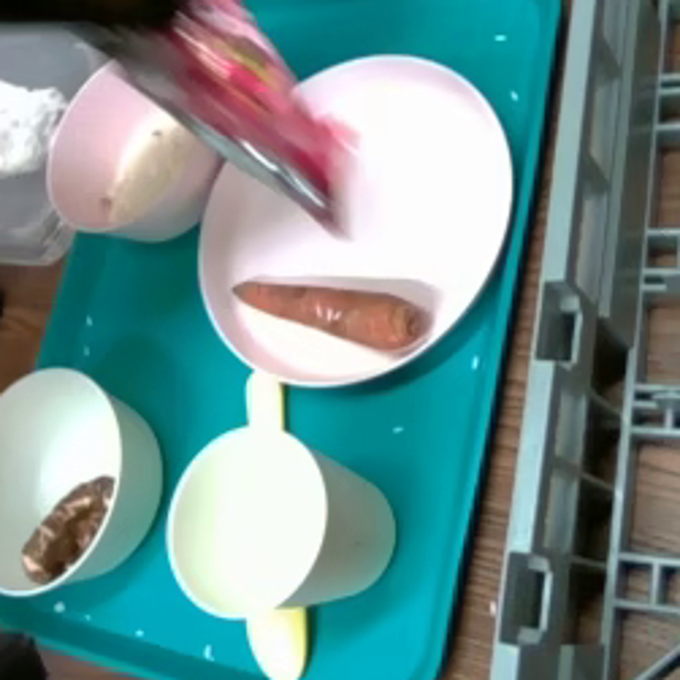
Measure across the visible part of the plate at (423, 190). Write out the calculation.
True span ≈ 18.5 cm
Opposite edges: (242, 355), (478, 94)
Apparent span = √((478 − 242)² + (355 − 94)²) = 352 px
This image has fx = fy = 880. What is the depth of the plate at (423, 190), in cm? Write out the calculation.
Depth = focal length × true span ÷ apparent span = 880 × 18.5 ÷ 352 = 46.2 cm
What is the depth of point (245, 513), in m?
0.37
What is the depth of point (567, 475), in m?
0.31
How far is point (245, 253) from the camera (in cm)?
49.7
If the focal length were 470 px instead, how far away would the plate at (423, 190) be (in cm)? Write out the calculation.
Depth = focal length × true span ÷ apparent span = 470 × 18.5 ÷ 352 = 24.7 cm
